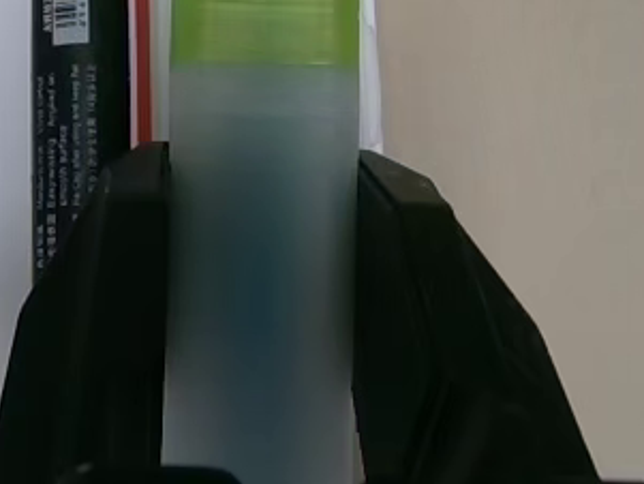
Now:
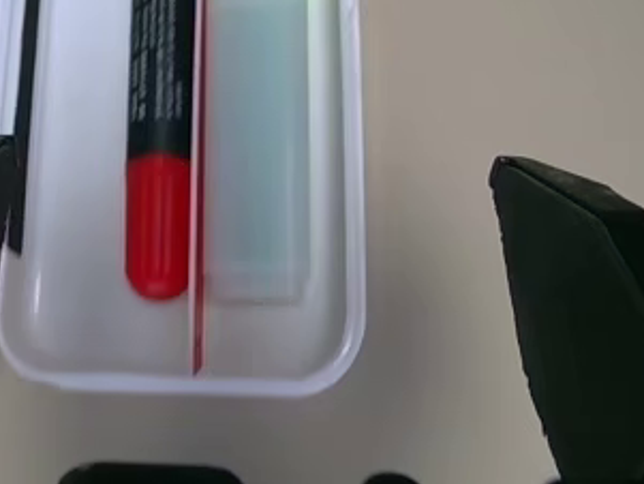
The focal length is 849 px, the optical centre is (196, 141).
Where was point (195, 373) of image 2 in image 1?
out of view
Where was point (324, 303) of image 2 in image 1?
out of view
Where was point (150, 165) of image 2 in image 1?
hidden
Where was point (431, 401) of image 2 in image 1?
out of view
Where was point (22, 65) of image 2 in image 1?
out of view
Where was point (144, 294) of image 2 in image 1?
out of view
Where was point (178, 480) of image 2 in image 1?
on the gripper
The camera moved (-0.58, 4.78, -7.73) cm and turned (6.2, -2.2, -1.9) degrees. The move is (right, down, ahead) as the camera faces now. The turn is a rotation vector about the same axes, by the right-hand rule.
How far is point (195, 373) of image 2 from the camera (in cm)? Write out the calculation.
In image 1: out of view, so can't triangulate
Depth by eye ≈ 20.1 cm
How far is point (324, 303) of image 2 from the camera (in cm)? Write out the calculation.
In image 1: out of view, so can't triangulate
Depth by eye ≈ 20.1 cm
